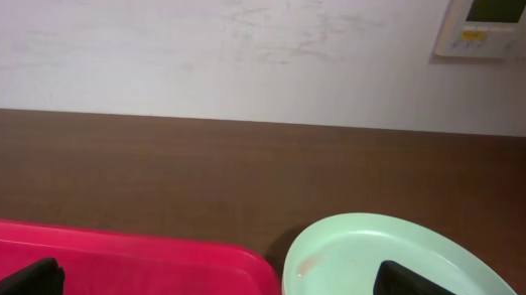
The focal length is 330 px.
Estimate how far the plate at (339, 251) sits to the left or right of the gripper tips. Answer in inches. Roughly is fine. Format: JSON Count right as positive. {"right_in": 5}
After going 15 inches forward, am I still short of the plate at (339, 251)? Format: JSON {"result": false}
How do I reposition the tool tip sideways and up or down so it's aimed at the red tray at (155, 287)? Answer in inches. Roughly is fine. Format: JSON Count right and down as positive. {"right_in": -2, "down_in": 6}
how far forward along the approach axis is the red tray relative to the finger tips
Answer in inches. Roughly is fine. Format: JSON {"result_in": 6}
